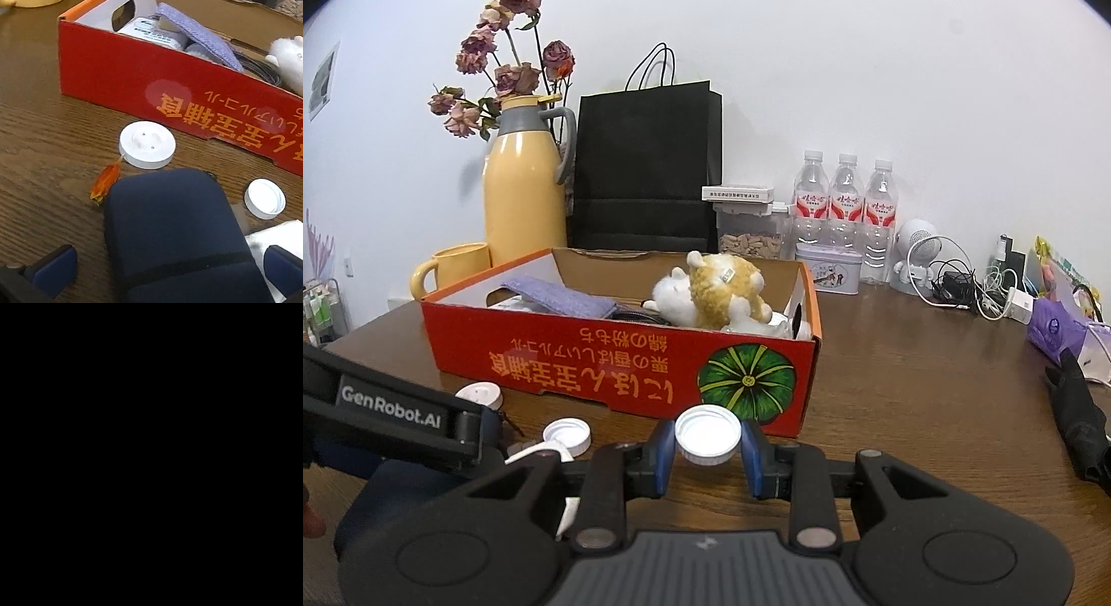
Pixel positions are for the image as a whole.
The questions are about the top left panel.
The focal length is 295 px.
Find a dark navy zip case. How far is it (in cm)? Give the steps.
Location: (173, 239)
Edges: (110, 264), (245, 239)
Apparent span = sqrt((245 - 110)^2 + (264 - 239)^2) = 137 px
Actual span ≈ 6.9 cm
Distance = focal length * actual span / apparent span = 295 * 6.9 / 137 = 14.9 cm
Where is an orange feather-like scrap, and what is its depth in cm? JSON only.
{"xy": [105, 184], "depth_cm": 17.9}
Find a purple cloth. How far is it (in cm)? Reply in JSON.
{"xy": [205, 35], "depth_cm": 24.8}
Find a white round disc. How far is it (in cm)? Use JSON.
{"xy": [146, 146], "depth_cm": 20.4}
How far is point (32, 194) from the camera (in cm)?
17.2
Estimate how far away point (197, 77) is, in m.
0.187
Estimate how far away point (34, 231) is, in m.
0.157
